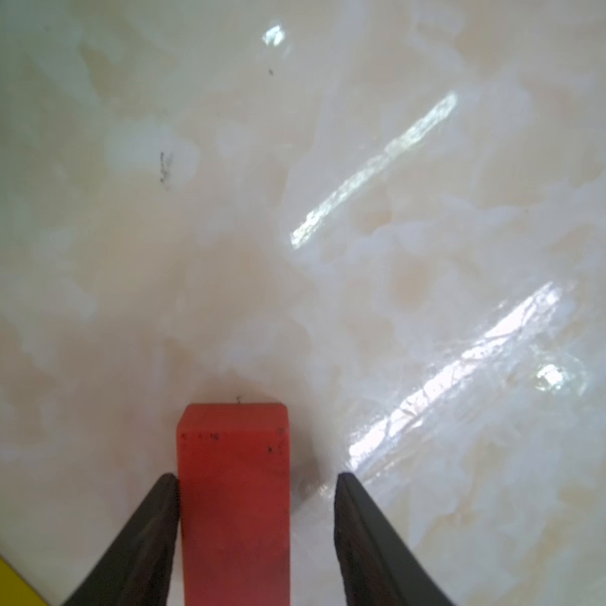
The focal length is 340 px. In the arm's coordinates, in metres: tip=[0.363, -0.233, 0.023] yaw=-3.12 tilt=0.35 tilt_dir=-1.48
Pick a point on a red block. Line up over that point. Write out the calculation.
Red block: pixel (233, 438)
Where the gripper would land: (260, 488)
Error right in the picture ≈ -0.007 m
Error up in the picture ≈ 0.018 m
Picture right, in the arm's axes = (cos(yaw), sin(yaw)) = (cos(-3.12), sin(-3.12)) = (-1.000, -0.022)
Picture up, in the arm's axes = (-sin(yaw), cos(yaw)) = (0.022, -1.000)
Move = error right × picture right + error up × picture up = -0.007 × (-1.000, -0.022) + 0.018 × (0.022, -1.000) = (0.007, -0.018) m
New position = tip + move = (0.363, -0.233) + (0.007, -0.018) = (0.370, -0.251) m
Distance to move = √(0.007² + (-0.018)²) = 0.019 m
Lined up before moving (within 0.02 m)? 0.019 < 0.02, so yes
